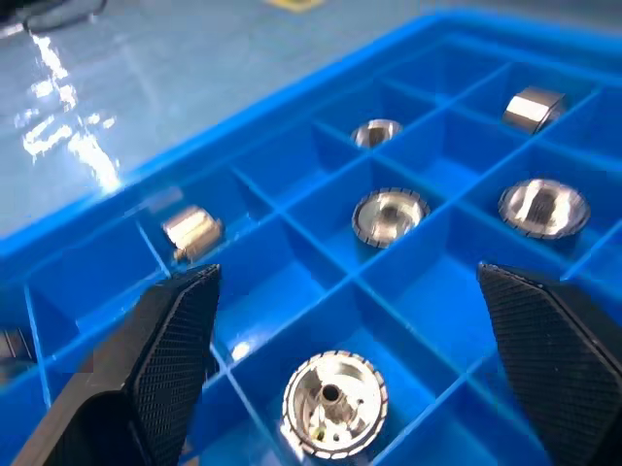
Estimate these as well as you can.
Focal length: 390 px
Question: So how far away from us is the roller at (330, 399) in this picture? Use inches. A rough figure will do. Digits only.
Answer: 5

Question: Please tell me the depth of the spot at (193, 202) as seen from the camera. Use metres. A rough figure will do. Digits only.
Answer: 0.20

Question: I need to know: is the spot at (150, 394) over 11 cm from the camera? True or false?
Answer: false

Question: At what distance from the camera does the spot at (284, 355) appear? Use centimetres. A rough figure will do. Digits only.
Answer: 15

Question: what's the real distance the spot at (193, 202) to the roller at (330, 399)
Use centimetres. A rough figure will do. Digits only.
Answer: 12

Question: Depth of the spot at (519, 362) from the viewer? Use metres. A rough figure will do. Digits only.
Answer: 0.08

